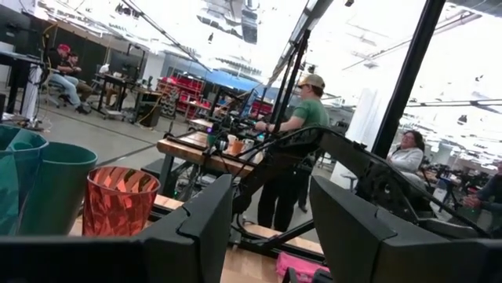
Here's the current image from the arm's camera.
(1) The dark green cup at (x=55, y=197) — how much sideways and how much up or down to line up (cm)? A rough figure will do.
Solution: 25 centimeters left, 11 centimeters down
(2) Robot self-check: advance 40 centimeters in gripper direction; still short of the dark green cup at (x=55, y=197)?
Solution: No
